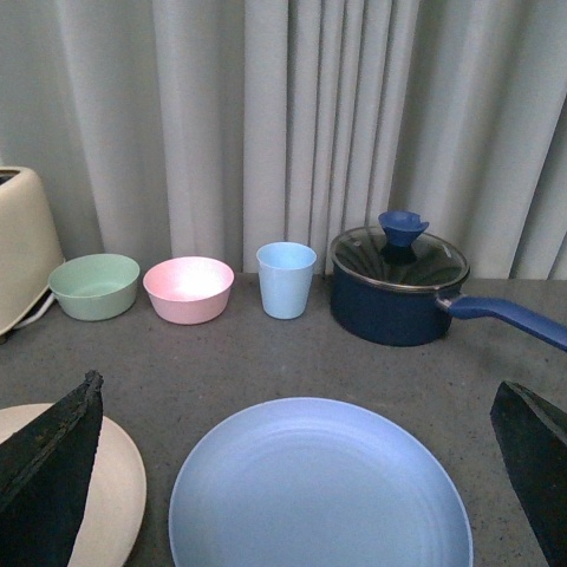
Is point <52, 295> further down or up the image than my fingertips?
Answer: up
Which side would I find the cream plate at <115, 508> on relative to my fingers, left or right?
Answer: left
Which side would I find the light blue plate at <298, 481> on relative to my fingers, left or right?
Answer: right
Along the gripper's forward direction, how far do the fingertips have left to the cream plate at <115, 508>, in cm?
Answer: 15.3 cm
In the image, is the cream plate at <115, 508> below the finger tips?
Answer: yes
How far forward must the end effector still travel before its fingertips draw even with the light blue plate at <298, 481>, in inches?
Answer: 7.4 in
